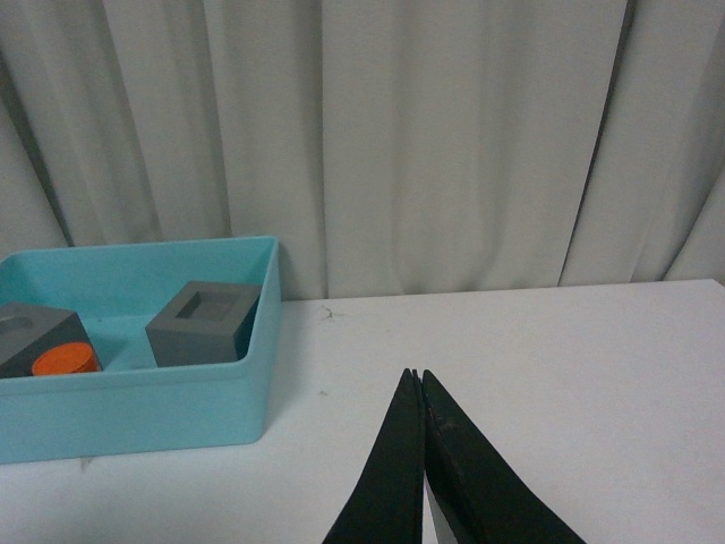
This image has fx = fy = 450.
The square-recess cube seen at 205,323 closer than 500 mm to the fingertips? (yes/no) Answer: Yes
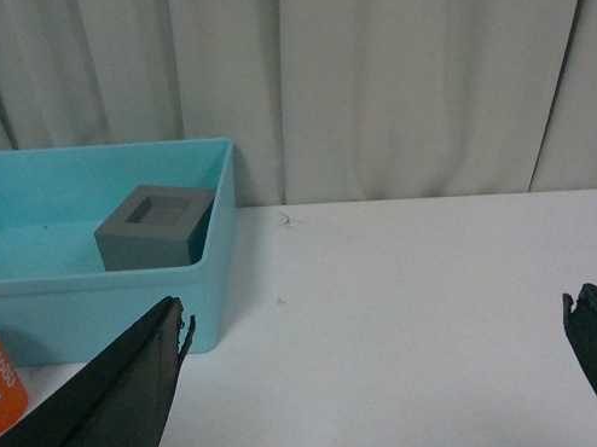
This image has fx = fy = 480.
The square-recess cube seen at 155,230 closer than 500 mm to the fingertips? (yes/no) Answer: Yes
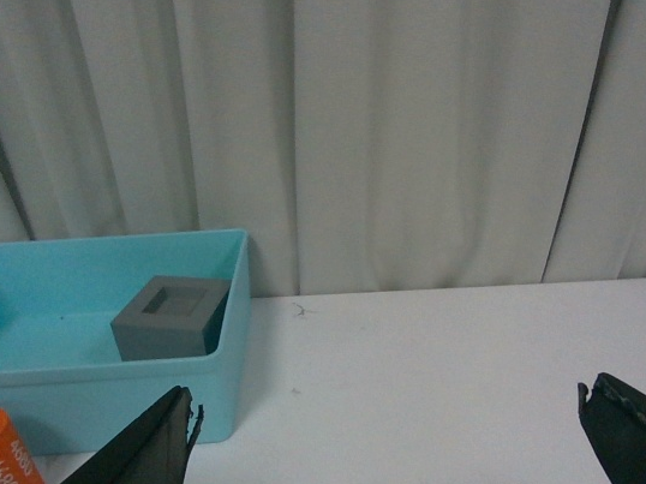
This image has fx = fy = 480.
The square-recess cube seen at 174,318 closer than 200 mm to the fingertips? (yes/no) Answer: No
